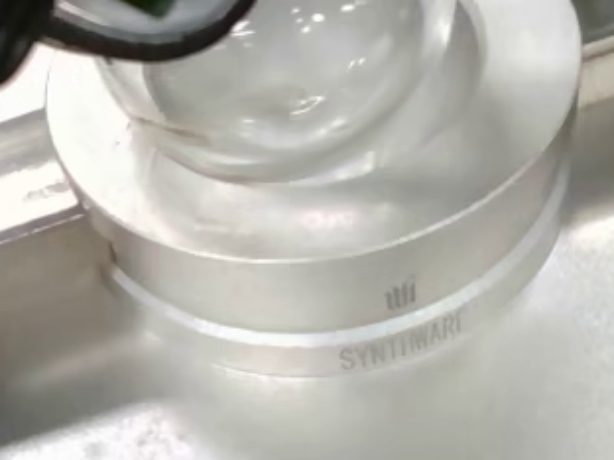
the round silver metal block at (394, 262) depth (centimeters) ... 16.3
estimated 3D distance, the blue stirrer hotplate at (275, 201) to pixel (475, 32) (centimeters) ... no blue stirrer hotplate visible
pixel (75, 132) depth value (centimeters) ... 17.5
depth of pixel (433, 61) (centimeters) ... 16.6
